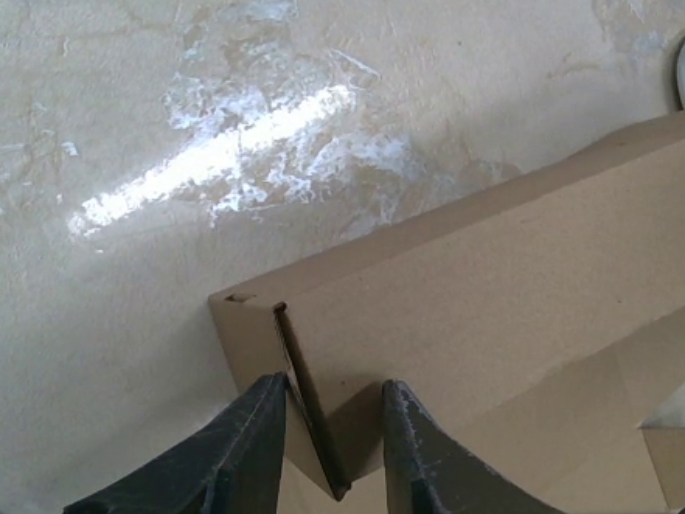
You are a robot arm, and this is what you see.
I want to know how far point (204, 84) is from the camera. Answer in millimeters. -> I'd estimate 226 mm.
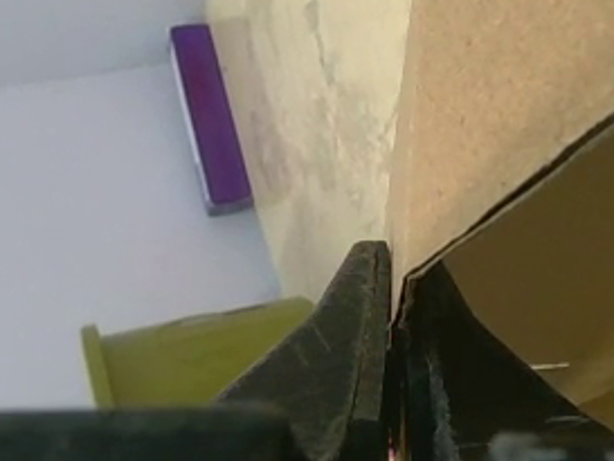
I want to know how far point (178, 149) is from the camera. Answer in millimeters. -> I'd estimate 925 mm.
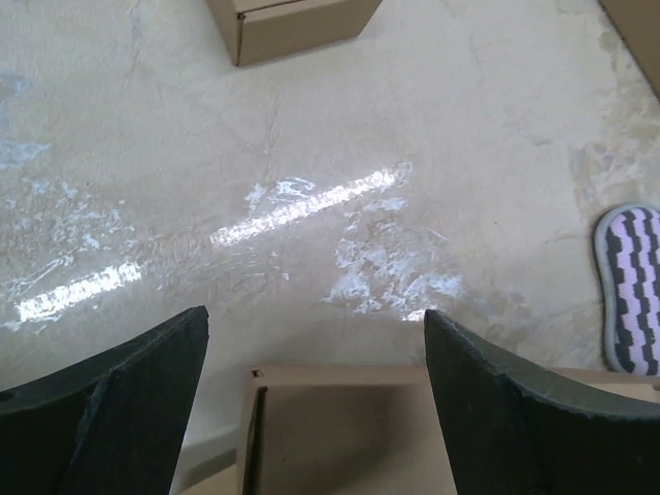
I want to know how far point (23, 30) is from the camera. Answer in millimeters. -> I'd estimate 224 mm.
